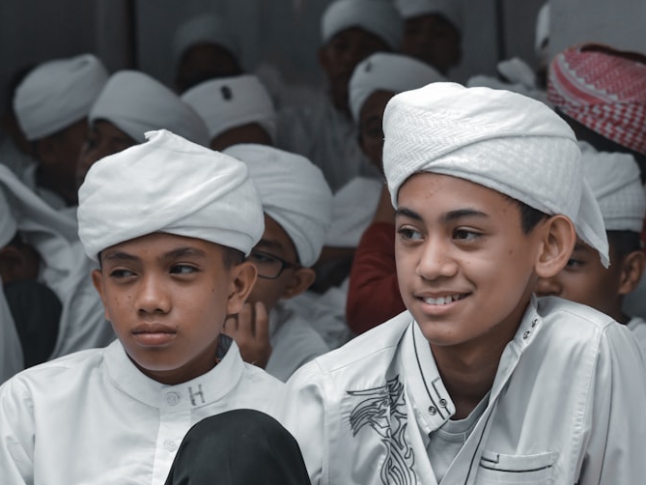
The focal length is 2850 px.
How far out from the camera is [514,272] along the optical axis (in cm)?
543

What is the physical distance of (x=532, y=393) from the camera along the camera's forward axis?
17.9 ft

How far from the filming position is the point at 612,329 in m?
5.50

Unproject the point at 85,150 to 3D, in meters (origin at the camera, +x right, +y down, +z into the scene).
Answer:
(-0.86, -0.33, 10.36)

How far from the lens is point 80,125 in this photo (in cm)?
1184

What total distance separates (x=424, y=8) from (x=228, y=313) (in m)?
9.15

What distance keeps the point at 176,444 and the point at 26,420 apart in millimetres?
330

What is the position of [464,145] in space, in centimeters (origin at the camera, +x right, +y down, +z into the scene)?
(27, -18, 536)

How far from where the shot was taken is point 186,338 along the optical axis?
20.1ft

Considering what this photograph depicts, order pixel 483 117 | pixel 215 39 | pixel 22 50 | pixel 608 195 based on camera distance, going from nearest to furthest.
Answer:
pixel 483 117 < pixel 608 195 < pixel 22 50 < pixel 215 39

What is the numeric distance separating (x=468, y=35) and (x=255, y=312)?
9406 mm

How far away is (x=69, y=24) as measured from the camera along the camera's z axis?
45.3 feet

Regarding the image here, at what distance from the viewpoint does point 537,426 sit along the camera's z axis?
5.44 m

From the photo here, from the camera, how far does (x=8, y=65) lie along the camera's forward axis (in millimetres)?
12948

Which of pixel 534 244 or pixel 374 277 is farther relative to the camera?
pixel 374 277

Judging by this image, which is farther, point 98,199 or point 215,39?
point 215,39

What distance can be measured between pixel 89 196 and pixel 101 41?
329 inches

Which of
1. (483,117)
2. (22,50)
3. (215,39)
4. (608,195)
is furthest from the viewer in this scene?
(215,39)

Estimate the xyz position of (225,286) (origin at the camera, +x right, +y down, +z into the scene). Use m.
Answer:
(-0.22, 0.10, 6.37)

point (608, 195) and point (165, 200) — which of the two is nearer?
point (165, 200)

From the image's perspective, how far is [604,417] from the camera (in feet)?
17.7

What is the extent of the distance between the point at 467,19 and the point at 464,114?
37.2ft

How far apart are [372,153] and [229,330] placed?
386cm
